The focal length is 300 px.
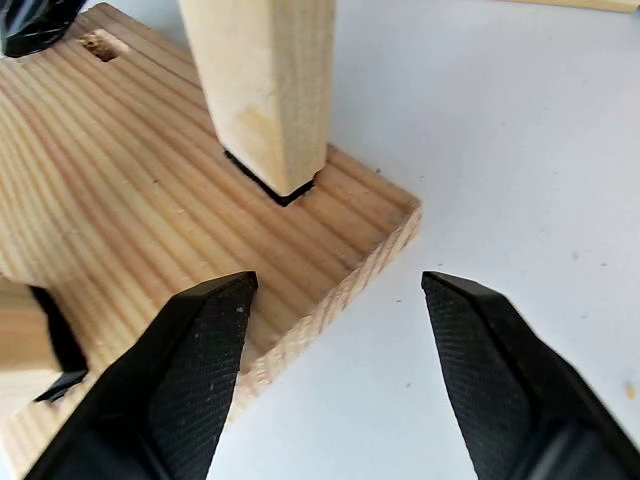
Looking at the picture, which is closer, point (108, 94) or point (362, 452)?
point (362, 452)

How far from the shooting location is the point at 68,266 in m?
0.120

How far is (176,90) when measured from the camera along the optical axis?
0.506 ft

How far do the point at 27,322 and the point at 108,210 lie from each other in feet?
0.164

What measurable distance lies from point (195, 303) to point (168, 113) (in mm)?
121

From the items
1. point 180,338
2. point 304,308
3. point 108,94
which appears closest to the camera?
point 180,338

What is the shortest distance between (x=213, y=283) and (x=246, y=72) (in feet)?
0.189

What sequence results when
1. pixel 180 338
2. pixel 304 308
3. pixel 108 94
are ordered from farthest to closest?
pixel 108 94, pixel 304 308, pixel 180 338

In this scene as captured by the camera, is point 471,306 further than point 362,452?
No

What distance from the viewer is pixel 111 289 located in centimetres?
11.3

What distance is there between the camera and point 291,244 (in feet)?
0.365

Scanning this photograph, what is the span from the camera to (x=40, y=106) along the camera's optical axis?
0.165 m

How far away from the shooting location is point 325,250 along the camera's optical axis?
0.359 ft

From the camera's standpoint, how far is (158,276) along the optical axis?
0.112m

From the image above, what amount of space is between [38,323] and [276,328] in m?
0.083

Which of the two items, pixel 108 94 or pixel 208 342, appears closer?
pixel 208 342

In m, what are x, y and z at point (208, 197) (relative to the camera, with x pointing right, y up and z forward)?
(-0.049, 0.025, 0.123)

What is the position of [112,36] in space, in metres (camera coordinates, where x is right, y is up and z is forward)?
(-0.135, 0.138, 0.186)

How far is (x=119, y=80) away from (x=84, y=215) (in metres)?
0.087

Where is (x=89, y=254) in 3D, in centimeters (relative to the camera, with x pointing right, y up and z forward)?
(-9.5, 0.2, 12.1)

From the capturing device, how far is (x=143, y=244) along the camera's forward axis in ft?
0.388

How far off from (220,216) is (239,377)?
0.199ft

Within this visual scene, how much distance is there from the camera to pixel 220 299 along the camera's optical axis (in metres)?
0.076
